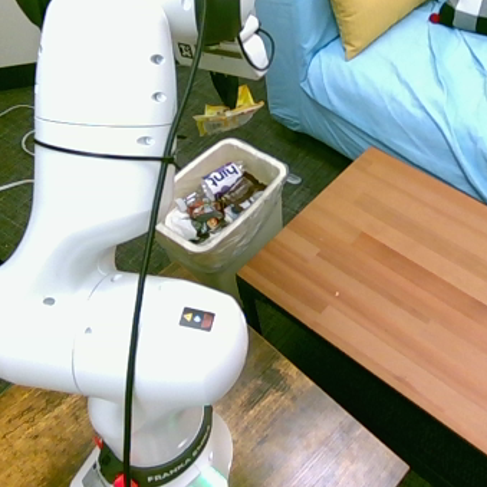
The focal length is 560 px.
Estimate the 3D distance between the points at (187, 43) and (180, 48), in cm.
2.4
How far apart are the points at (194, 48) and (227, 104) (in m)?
0.129
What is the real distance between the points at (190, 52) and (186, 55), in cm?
1.7
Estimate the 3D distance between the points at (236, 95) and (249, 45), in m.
0.149
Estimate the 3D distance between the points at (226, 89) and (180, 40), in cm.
12.5
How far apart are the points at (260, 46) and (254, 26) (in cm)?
3.6
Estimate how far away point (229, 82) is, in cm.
108.0
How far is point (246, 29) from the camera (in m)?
0.977
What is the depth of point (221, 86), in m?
1.100
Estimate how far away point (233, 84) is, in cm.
108.5
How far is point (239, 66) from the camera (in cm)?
102.5
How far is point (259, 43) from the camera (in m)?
1.002
